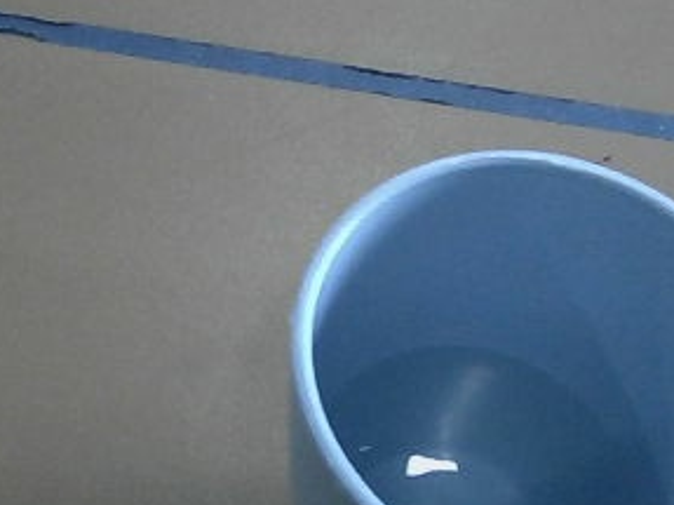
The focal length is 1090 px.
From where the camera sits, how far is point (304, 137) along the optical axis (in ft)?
1.057

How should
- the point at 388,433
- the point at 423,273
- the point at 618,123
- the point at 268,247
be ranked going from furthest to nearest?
the point at 618,123 → the point at 268,247 → the point at 388,433 → the point at 423,273

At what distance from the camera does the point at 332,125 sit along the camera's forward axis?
1.071 ft

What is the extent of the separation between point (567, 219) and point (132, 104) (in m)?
0.167

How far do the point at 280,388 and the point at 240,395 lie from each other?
0.034ft

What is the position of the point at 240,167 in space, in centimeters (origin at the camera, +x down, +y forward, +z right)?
(-2.4, 31.3, -2.8)

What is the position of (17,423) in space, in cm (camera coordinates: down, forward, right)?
(4.2, 26.1, -7.8)

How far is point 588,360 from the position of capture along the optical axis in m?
0.218

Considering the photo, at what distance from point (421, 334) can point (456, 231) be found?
0.035 metres

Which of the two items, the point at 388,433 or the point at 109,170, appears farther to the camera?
the point at 109,170

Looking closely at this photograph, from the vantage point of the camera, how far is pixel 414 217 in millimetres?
191

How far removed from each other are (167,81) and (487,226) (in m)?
0.159

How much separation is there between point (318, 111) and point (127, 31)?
66mm

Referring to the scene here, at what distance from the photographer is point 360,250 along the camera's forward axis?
0.613 feet

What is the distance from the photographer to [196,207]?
30.4 cm

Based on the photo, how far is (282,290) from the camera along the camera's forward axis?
291 mm

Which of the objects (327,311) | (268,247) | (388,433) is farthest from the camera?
(268,247)

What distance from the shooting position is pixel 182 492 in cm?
25.5

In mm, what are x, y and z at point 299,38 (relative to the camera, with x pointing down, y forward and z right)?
(-68, 346, -12)

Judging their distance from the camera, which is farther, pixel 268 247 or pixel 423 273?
pixel 268 247

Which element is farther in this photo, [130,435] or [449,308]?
[130,435]

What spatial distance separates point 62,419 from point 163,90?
4.40 inches

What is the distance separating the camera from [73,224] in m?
0.296
